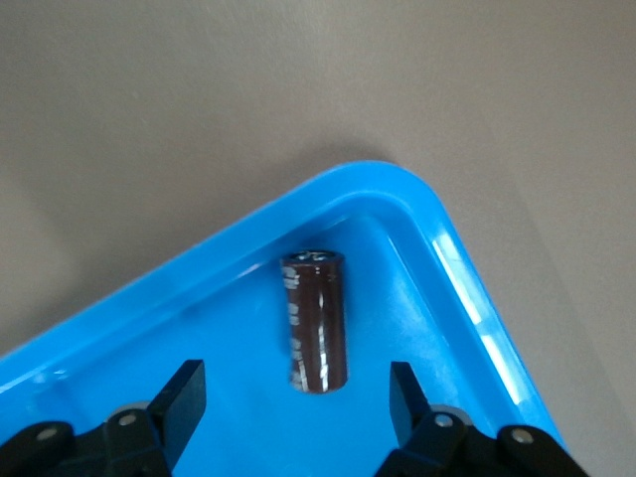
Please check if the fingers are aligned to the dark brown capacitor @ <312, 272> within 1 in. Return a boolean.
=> False
